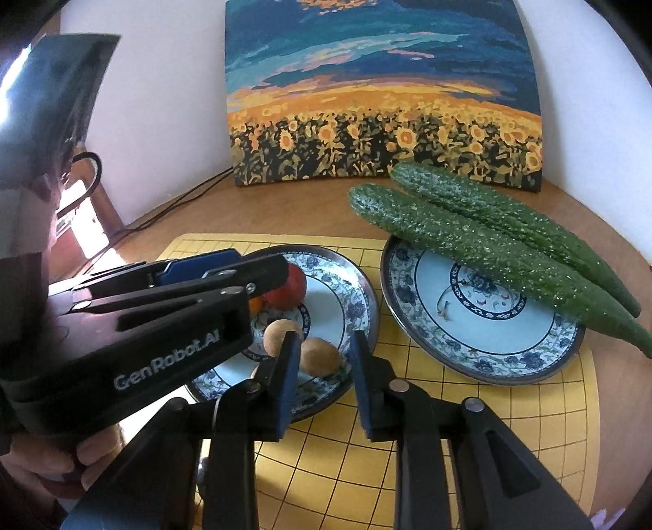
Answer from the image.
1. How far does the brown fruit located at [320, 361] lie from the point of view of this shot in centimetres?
About 13.1 centimetres.
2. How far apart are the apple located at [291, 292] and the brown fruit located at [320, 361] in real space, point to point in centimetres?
About 5.4 centimetres.
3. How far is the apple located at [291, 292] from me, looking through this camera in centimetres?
About 16.7 centimetres.
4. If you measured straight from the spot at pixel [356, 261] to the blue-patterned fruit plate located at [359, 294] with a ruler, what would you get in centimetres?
About 4.6 centimetres.
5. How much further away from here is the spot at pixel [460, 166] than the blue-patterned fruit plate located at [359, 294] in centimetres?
About 11.3 centimetres.
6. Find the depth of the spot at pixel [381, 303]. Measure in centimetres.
About 17.7 centimetres.
